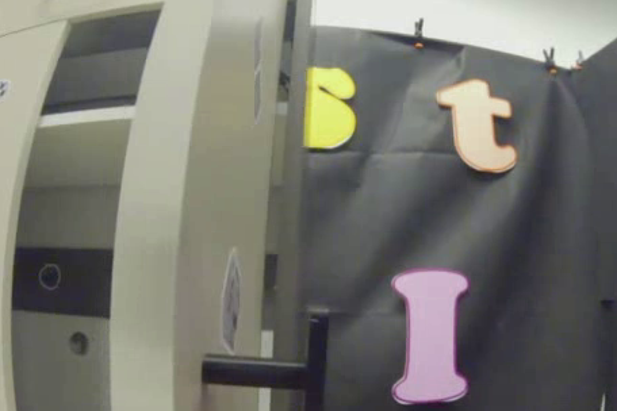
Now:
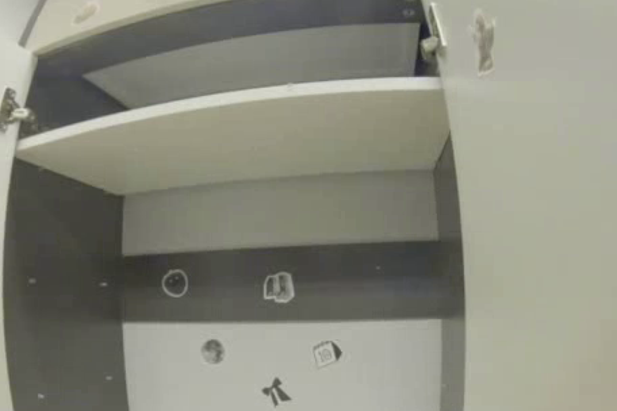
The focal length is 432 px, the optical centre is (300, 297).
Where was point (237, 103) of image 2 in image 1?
[77, 123]
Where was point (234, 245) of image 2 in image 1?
[102, 245]
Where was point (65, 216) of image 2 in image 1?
out of view
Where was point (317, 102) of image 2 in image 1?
hidden
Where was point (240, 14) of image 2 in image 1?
[112, 30]
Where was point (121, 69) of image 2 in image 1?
hidden
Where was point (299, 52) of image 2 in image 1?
hidden
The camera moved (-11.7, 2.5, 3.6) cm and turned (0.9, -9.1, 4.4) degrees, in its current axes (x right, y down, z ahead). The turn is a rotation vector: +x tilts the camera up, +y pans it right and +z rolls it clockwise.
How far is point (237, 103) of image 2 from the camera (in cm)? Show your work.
Same point in image 1: (77, 123)
Lens distortion: too large to triangulate
Depth ≈ 35.1 cm
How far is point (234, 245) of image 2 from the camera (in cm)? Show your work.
Same point in image 1: (102, 245)
Lens distortion: too large to triangulate
Depth ≈ 64.7 cm
